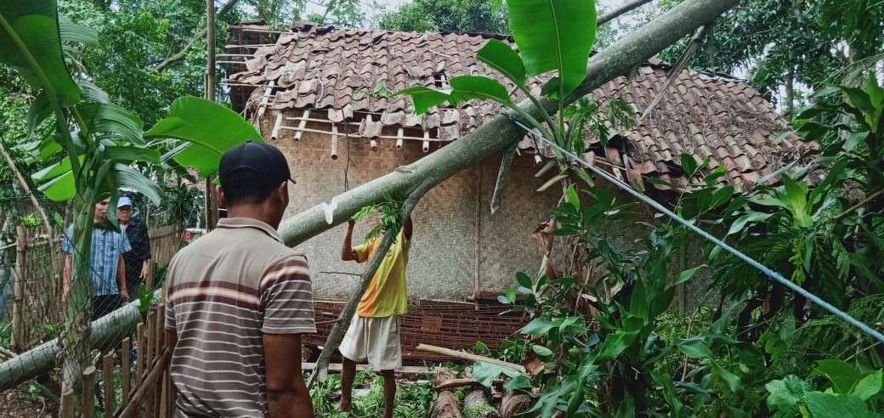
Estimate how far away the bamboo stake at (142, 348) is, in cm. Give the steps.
Endpoints: (142, 322), (139, 380)
Actual size ≈ 22.3 cm
Size in the image = √((142 − 139)² + (380 − 322)²) = 58 px
Focal length ≈ 590 px
Depth = focal length × actual size ÷ size in the image = 590 × 22.3 ÷ 58 = 226.8 cm
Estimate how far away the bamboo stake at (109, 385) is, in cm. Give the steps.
Endpoints: (108, 353), (109, 417)
Actual size ≈ 22.2 cm
Size in the image = √((109 − 108)² + (417 − 353)²) = 64 px
Depth = focal length × actual size ÷ size in the image = 590 × 22.2 ÷ 64 = 204.7 cm
